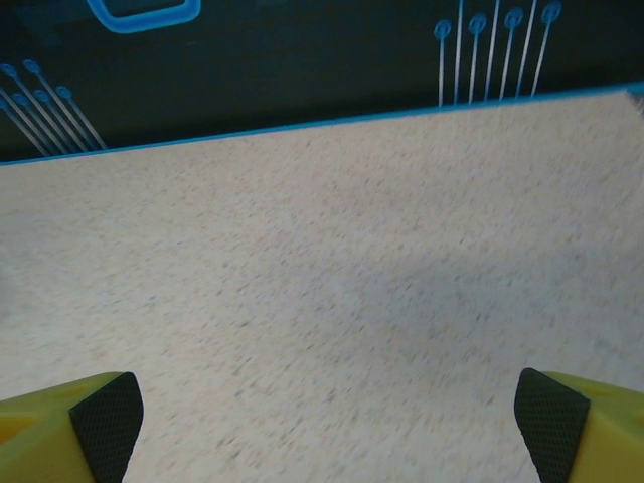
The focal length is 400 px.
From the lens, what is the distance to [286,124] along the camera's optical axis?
1.799ft

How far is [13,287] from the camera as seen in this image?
1.435ft

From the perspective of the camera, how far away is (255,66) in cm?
48.8

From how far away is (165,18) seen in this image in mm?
451

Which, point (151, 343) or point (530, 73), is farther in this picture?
point (530, 73)

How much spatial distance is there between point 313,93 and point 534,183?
28.7cm

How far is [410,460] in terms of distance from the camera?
0.258 m

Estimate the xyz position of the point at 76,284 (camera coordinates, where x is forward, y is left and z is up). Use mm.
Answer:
(421, 266, -42)

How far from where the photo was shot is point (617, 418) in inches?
2.59

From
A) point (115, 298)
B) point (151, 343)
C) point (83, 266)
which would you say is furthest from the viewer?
point (83, 266)

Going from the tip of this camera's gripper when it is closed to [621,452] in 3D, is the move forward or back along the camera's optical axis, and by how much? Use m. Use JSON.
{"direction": "back", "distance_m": 0.031}

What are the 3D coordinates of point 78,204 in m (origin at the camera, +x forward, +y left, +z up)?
(0.512, 0.320, 0.053)

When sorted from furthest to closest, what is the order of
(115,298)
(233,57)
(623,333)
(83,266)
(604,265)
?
(233,57)
(83,266)
(115,298)
(604,265)
(623,333)

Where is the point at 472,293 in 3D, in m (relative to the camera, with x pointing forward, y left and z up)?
(0.324, -0.123, -0.039)

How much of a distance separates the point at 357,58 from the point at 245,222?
0.239 metres

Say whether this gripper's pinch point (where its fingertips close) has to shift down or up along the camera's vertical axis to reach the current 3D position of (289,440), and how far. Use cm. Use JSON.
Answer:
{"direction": "down", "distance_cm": 10.5}

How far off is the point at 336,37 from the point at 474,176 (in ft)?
0.736

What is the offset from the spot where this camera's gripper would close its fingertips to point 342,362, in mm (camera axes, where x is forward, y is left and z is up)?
(216, -14, -57)

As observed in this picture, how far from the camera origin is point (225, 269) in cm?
39.2

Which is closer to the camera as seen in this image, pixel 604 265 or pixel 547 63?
pixel 604 265

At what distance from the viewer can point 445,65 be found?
18.27 inches

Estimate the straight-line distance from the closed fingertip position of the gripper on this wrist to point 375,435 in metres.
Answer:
0.206

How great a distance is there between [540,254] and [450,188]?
10.9cm

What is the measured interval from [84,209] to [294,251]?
0.999 feet

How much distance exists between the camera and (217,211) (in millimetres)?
448

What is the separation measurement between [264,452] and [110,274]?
0.262 meters

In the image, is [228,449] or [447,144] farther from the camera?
[447,144]
